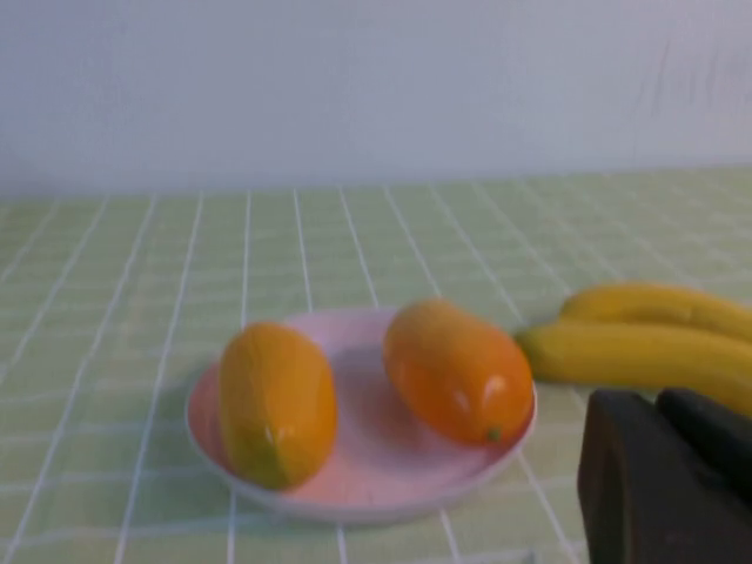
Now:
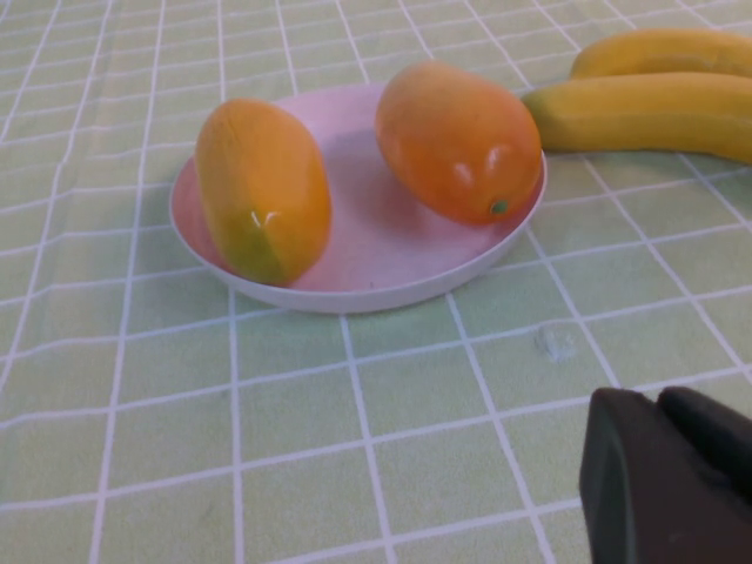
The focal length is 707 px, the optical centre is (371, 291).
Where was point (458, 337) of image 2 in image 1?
[451, 555]
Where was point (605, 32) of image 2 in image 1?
[590, 278]
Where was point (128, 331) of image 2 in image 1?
[131, 525]
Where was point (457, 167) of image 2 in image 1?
[456, 396]
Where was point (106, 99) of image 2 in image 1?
[136, 300]
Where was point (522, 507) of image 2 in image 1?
out of view
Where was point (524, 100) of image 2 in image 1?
[517, 337]
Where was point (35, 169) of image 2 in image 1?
[62, 361]
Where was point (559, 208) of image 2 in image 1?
[549, 436]
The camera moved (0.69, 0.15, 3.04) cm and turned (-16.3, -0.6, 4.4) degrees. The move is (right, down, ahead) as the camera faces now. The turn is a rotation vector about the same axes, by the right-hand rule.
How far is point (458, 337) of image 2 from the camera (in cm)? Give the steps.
Same point in image 1: (451, 555)
Lens distortion: small
Corrected for the turn = (451, 555) rotated by (16.3, 0.6, -4.4) degrees = (465, 336)
Disparity in x = 465 - 458 = 7 px, too small to triangulate
Estimated depth: about 30.9 cm
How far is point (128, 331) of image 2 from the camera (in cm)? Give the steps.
Same point in image 1: (131, 525)
Lens distortion: small
Corrected for the turn = (131, 525) rotated by (16.3, 0.6, -4.4) degrees = (162, 332)
Disparity in x = 162 - 128 = 34 px
Pixels from centre = 162 - 371 = -209 px
Depth = (focal length * move right - pixels from centre * move ahead) / disparity = (707 * 0.69 - (-209) * 3.04) / 34 = (487.83 - (-635.36)) / 34 = 1123.19 / 34 = 33.0 cm
